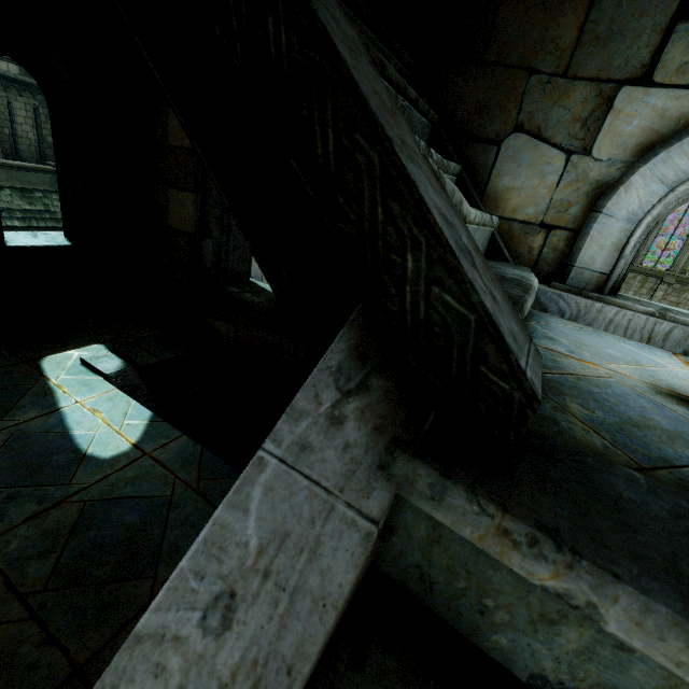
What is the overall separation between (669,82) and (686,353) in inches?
62.7

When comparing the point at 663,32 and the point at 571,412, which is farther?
the point at 663,32

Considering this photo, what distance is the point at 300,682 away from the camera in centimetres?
49

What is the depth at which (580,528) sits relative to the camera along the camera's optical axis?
1.82 feet

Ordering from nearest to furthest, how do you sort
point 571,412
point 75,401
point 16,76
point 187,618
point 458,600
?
point 187,618, point 458,600, point 571,412, point 75,401, point 16,76

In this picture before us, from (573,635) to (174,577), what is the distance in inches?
25.3

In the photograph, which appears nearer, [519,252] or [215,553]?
[215,553]

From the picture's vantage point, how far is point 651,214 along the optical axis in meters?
2.14

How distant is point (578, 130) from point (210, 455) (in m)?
3.52

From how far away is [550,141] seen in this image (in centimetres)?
235

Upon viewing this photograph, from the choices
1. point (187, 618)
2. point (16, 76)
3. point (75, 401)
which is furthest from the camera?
point (16, 76)

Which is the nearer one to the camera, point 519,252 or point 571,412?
point 571,412

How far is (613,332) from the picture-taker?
2184 mm

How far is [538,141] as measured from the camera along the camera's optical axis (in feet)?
7.80

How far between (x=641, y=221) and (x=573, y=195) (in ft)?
1.42

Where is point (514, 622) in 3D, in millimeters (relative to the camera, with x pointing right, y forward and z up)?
(285, 579, -467)

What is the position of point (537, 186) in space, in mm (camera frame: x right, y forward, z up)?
(1373, 2447, 1120)

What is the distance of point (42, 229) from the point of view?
15.0m

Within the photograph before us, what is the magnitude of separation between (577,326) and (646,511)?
5.98ft

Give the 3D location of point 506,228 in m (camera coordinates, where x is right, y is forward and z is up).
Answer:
(1.23, 2.61, 0.88)

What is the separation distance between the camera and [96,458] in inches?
99.8

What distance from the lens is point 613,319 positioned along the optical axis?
2.17 m

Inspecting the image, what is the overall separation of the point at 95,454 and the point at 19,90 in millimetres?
22639
